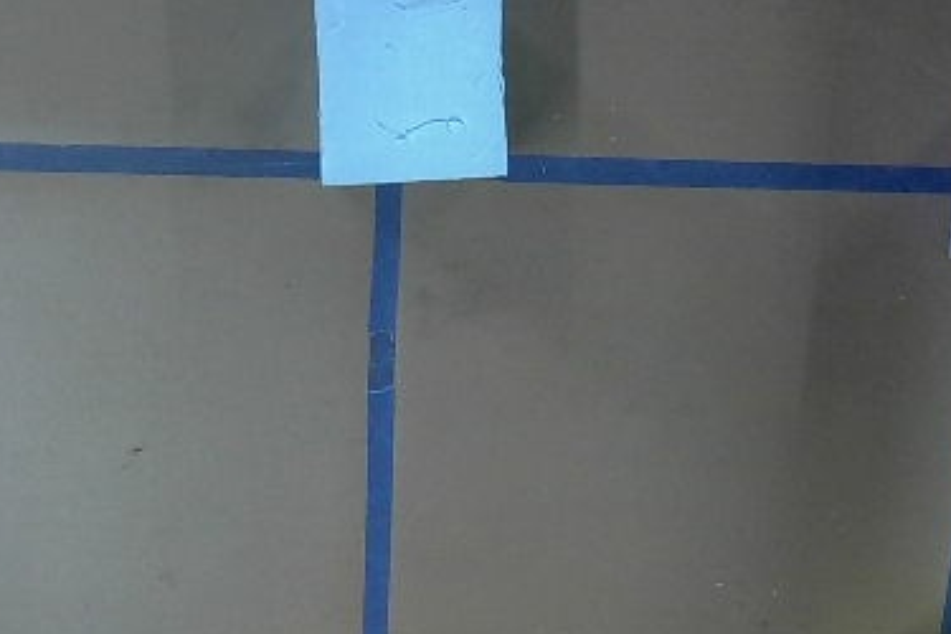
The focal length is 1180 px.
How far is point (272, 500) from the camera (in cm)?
45.9
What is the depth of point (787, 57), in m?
0.430
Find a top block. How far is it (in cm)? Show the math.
Position in the image: (409, 57)
Edge pixels: (320, 85), (500, 79)
Size in pixels = sqrt((500 - 320)**2 + (85 - 79)**2) = 180 px
Actual size ~ 5.6 cm
Distance = focal length * actual size / size in pixels = 1180 * 5.6 / 180 = 36.7 cm
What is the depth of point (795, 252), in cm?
44.6
